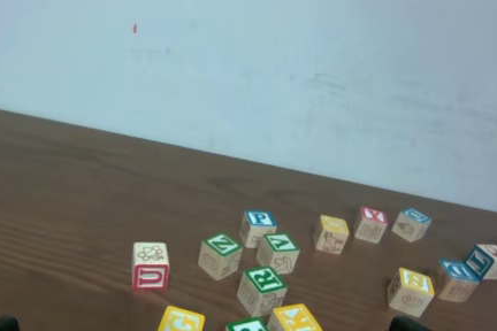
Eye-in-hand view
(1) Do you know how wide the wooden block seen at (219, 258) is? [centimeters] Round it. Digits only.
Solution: 4
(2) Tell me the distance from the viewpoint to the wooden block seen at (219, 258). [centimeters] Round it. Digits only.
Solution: 35
